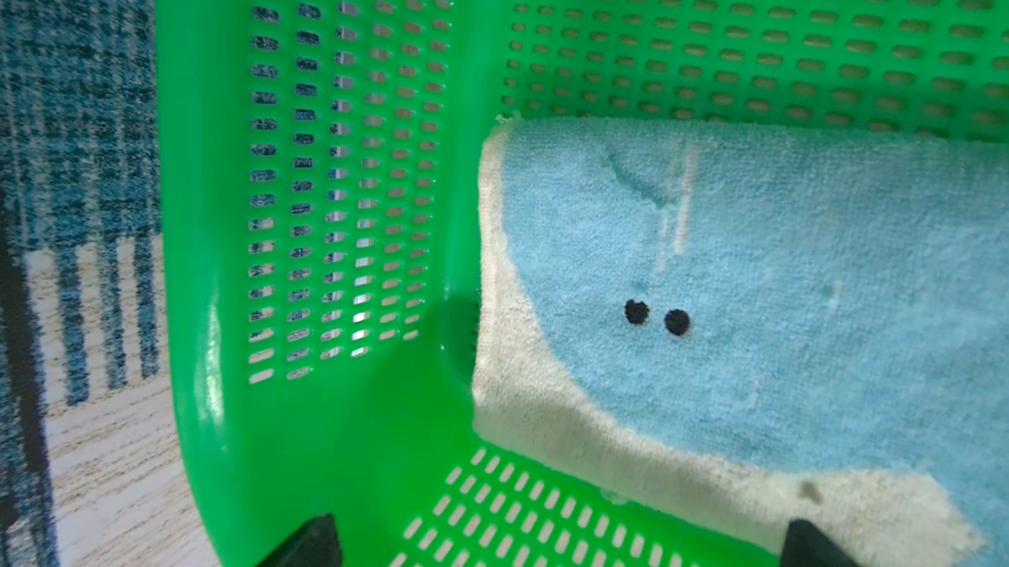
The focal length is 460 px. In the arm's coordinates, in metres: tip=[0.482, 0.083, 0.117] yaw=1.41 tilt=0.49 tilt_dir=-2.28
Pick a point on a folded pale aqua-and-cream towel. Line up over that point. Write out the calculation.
Folded pale aqua-and-cream towel: at (857, 300)
Where the gripper would land: (644, 346)
Offset right in the picture ≈ 0.060 m
Offset up in the picture ≈ 0.024 m
Picture right, in the arm's axes = (cos(yaw), sin(yaw)) = (cos(1.41), sin(1.41)) = (0.160, 0.987)
Picture up, in the arm's axes = (-sin(yaw), cos(yaw)) = (-0.987, 0.160)
Move = offset right × picture right + offset up × picture up = 0.060 × (0.160, 0.987) + 0.024 × (-0.987, 0.160) = (-0.014, 0.063) m
New position = tip + move = (0.482, 0.083) + (-0.014, 0.063) = (0.468, 0.146) m
Length of the move = √((-0.014)² + 0.063²) = 0.065 m
Lined up to begin with (within 0.02 m)? 0.065 ≥ 0.02, so no
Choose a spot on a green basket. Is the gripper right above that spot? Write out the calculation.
Green basket: at (352, 421)
Where the gripper would land: (644, 346)
Offset right in the picture ≈ -0.106 m
Offset up in the picture ≈ -0.035 m
Picture right, in the arm's axes = (cos(yaw), sin(yaw)) = (cos(1.41), sin(1.41)) = (0.160, 0.987)
Picture up, in the arm's axes = (-sin(yaw), cos(yaw)) = (-0.987, 0.160)
Move = offset right × picture right + offset up × picture up = -0.106 × (0.160, 0.987) + (-0.035) × (-0.987, 0.160) = (0.018, -0.110) m
New position = tip + move = (0.482, 0.083) + (0.018, -0.110) = (0.500, -0.027) m
Length of the move = √(0.018² + (-0.110)²) = 0.111 m
Lined up (within 0.02 m)? 0.111 ≥ 0.02, so no
